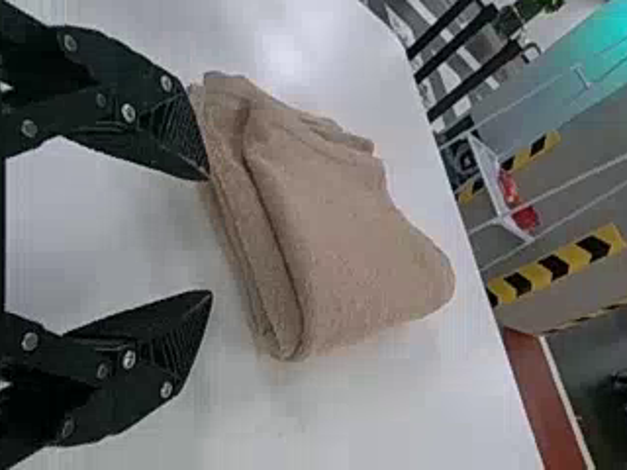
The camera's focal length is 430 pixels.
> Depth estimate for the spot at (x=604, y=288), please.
The spot at (x=604, y=288) is at a depth of 6.7 feet.
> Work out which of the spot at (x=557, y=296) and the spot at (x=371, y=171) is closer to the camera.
Looking at the spot at (x=557, y=296) and the spot at (x=371, y=171), what sits nearer the lens is the spot at (x=371, y=171).
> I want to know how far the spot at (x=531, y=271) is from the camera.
The distance from the camera to the spot at (x=531, y=271) is 6.3 feet.
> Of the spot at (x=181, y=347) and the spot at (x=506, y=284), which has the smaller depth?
Comparing the spot at (x=181, y=347) and the spot at (x=506, y=284), the smaller distance from the camera belongs to the spot at (x=181, y=347).
